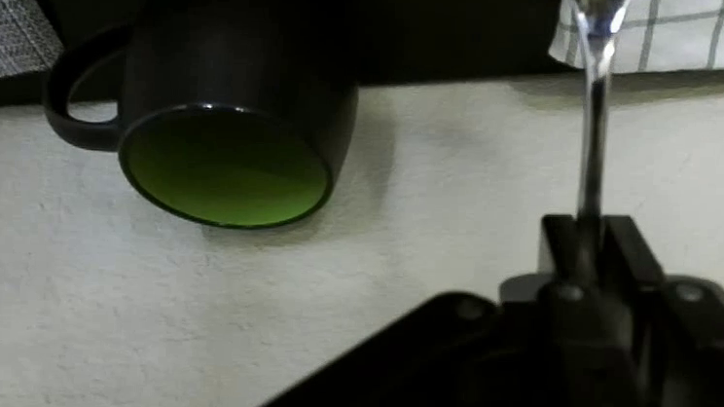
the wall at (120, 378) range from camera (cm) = 34.6
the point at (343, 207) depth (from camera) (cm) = 38.3
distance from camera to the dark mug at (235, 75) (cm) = 28.8
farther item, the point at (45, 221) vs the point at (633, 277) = point at (45, 221)
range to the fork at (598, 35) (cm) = 15.5
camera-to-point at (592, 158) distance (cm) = 16.1
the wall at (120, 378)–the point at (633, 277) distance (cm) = 27.6
